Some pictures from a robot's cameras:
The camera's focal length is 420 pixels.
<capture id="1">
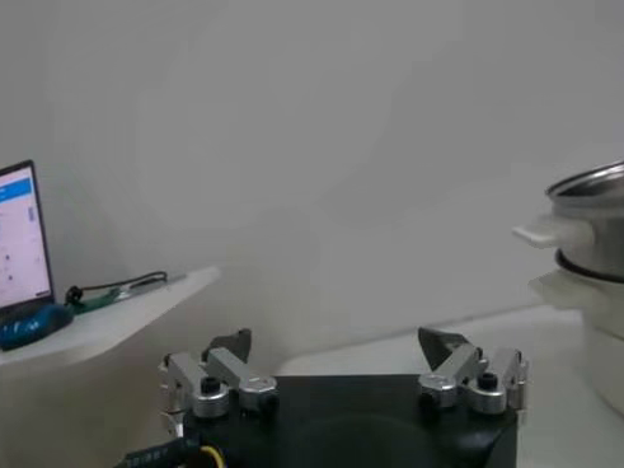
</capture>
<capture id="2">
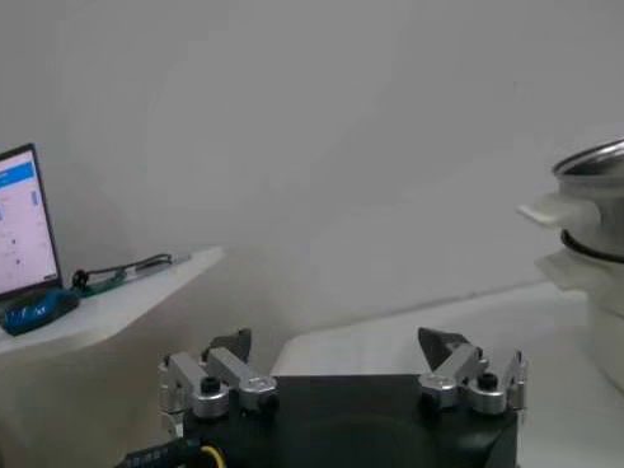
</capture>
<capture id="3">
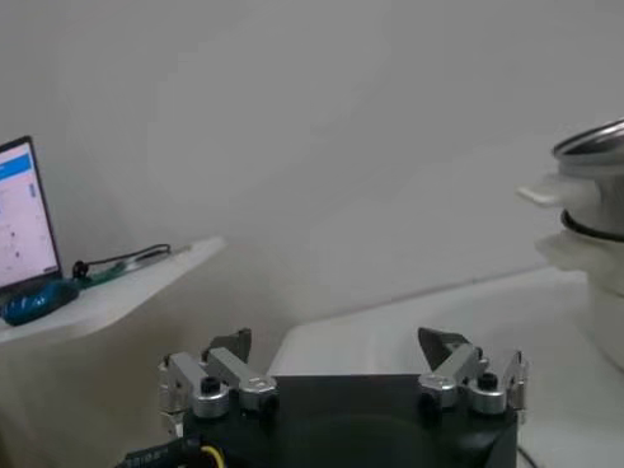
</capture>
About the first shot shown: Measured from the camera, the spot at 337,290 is 76.7 centimetres away.
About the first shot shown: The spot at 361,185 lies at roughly 73.3 centimetres from the camera.
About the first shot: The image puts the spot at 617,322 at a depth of 35.5 centimetres.
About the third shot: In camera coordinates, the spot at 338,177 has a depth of 73.6 centimetres.
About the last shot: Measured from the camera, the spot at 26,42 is 79.5 centimetres away.
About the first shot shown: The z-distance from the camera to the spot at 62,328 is 48.3 centimetres.
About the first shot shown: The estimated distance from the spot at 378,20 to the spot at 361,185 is 26.9 centimetres.
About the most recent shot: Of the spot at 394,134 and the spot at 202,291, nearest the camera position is the spot at 394,134.
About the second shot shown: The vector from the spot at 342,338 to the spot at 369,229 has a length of 19.5 centimetres.
